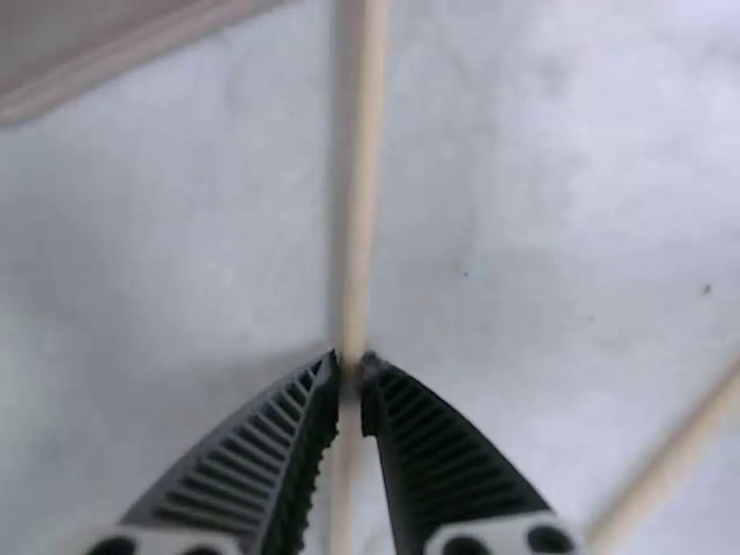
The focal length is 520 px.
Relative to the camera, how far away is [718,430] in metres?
0.125

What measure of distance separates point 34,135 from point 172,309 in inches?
2.00

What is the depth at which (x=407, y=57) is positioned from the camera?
0.362 feet

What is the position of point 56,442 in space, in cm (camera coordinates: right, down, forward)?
(-8.7, 4.5, 14.4)

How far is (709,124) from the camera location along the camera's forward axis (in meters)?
0.108

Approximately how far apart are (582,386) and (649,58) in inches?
2.89

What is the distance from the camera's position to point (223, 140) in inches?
4.67

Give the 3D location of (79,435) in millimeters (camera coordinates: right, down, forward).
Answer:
(-80, 43, 143)

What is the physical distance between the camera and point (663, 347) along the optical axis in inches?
4.78

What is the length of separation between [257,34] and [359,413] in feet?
0.293

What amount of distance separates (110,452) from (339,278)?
0.082 m

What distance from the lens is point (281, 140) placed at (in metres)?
0.117

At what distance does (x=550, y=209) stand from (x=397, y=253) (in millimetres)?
35

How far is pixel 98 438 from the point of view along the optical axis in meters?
0.142

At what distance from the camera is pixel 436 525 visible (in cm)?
8.3

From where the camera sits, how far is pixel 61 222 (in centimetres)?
12.7

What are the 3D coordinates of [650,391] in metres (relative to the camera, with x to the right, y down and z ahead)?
(0.066, 0.027, 0.125)

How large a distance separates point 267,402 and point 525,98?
0.082 meters
